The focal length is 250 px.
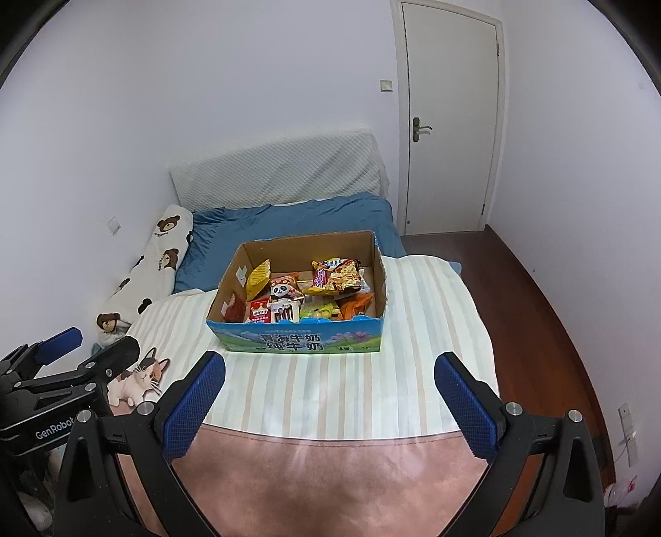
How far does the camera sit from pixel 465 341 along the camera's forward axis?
0.462 meters

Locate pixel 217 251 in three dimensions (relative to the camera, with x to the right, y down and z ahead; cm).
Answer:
(-64.1, -16.1, 139.0)

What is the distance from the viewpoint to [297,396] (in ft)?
1.428

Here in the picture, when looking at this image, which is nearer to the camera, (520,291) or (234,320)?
(234,320)

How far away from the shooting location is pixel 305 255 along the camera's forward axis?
617mm

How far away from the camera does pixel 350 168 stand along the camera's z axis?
5.291 feet

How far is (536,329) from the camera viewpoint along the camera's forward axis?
1.250 m

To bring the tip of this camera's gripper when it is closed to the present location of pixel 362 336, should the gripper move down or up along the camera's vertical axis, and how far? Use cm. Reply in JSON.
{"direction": "down", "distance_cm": 6.3}

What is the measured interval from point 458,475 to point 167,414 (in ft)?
1.554

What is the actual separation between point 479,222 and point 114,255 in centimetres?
273.2

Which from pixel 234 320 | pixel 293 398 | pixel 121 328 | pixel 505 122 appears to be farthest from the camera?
pixel 505 122

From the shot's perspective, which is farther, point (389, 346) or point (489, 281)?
point (489, 281)

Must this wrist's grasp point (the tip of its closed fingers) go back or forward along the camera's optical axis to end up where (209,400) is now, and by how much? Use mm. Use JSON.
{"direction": "back", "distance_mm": 38}

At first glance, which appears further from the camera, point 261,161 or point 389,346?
point 261,161

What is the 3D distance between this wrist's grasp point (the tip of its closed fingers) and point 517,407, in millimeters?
94

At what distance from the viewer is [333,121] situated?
1464 mm

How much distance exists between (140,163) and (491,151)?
100.04 inches

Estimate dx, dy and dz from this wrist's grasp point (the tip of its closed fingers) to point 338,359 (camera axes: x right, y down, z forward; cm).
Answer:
(2.1, 12.0, 34.9)

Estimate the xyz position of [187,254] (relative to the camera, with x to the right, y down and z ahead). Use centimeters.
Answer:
(-85.0, -15.1, 138.7)

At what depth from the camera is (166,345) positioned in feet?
1.707

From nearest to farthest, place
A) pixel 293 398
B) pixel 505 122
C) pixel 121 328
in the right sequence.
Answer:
1. pixel 293 398
2. pixel 121 328
3. pixel 505 122

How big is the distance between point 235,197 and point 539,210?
2.182 meters

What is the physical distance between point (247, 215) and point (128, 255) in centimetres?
83.1

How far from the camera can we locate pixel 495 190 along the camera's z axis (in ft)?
5.659

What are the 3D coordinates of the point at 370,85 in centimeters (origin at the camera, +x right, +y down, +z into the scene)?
(28.1, -125.5, 128.6)

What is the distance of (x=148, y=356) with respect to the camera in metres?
0.495

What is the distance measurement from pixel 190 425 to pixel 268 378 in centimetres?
41.9
